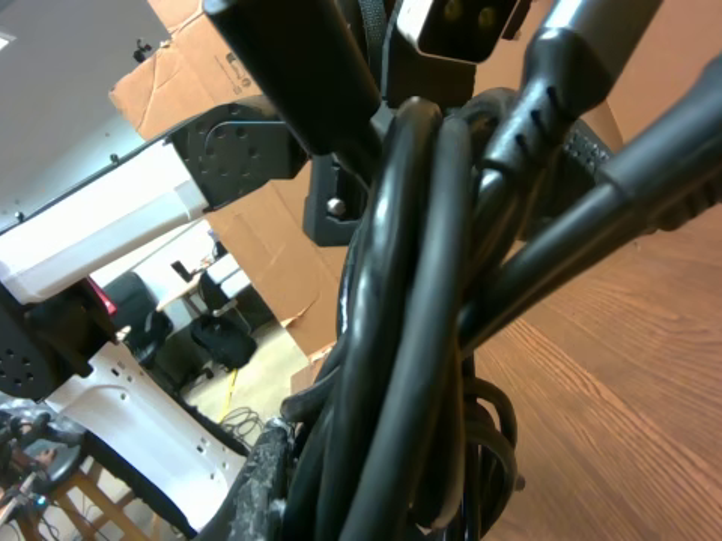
Q1. Estimate the camera's range to pixel column 378, row 48. Give it in centimetres. Round it.
A1. 26 cm

Q2. Pixel column 206, row 208 — depth (centimetres)? Round it.
A2. 32 cm

Q3. Compared to pixel column 539, row 377, how much farther from the lens is pixel column 54, row 134 (centimetres)? Round it.
A3. 271 cm

Q4. Tell which is farther away: pixel column 142, row 347 or pixel column 128, row 102.
A4. Pixel column 142, row 347

Q5. How far is pixel column 203, row 116 from me, looking through this camera (centimetres)? Round it.
A5. 29 cm

Q6. How far is pixel column 54, row 134 away from pixel column 203, row 116 (centimetres)? Round it.
A6. 379 cm

